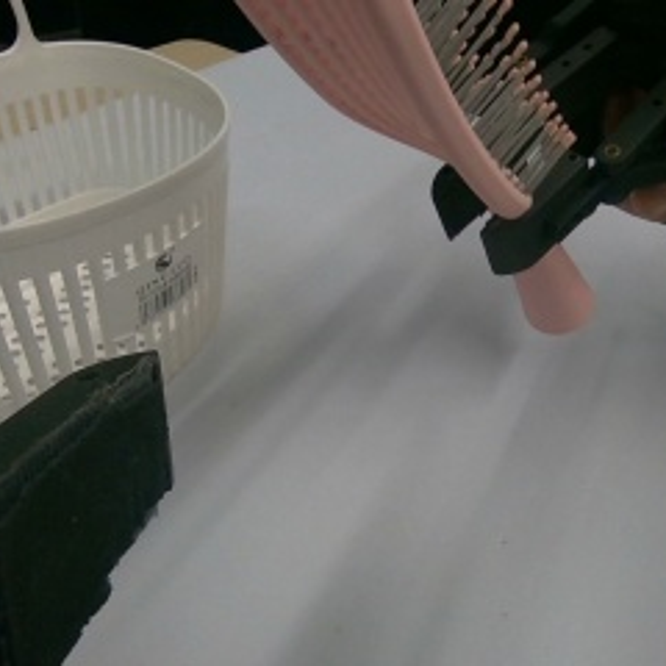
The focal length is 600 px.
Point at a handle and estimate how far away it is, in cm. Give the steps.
Pixel: (556, 298)
Edge pixels: (525, 316), (582, 276)
Size in the image = √((582 − 525)² + (316 − 276)²) = 70 px
True size ≈ 2.8 cm
Depth = focal length × true size ÷ size in the image = 600 × 2.8 ÷ 70 = 24.0 cm
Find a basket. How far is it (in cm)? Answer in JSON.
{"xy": [26, 162], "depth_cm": 26.7}
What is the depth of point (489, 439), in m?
0.272
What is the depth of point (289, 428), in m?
0.258
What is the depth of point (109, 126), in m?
0.286
